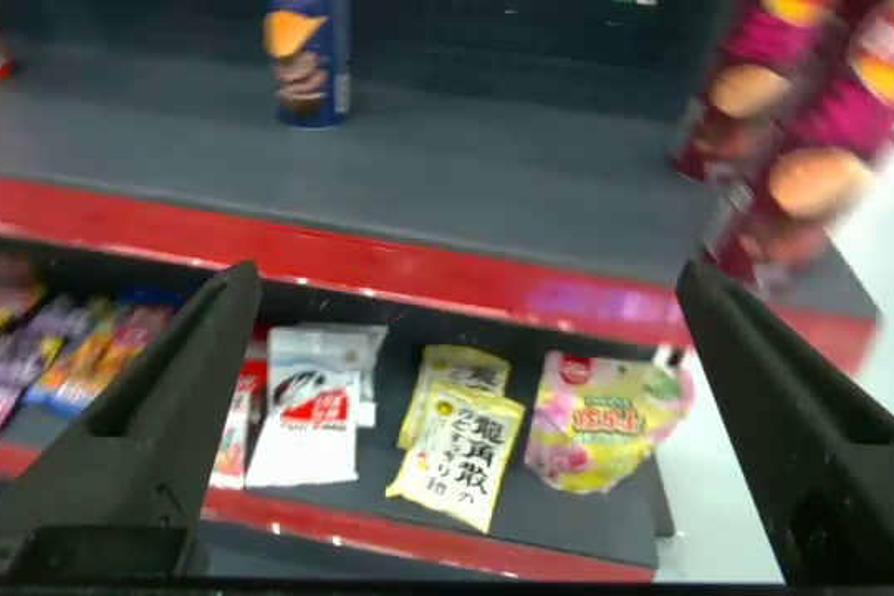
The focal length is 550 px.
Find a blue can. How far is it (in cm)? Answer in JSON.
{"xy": [307, 58], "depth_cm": 46.6}
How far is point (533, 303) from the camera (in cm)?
37.7
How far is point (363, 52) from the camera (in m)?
0.60
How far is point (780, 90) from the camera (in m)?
0.42
